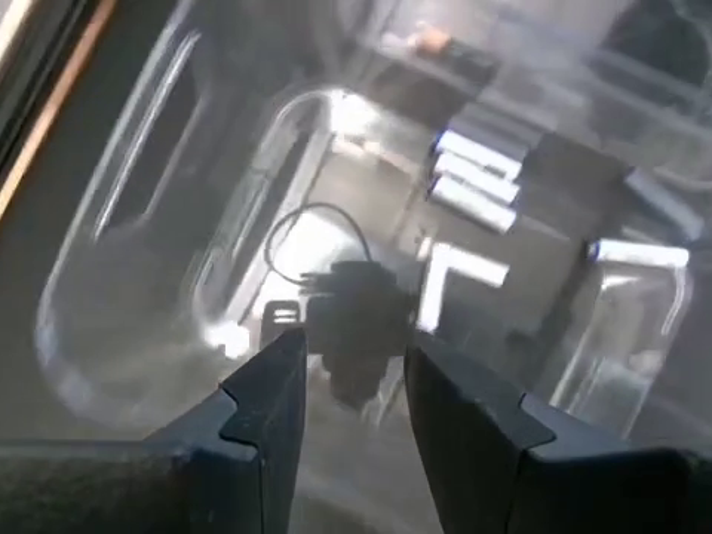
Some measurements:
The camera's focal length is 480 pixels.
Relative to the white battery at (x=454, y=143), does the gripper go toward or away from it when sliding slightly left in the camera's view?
Away from
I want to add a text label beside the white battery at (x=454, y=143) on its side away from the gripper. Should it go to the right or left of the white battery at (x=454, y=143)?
Right
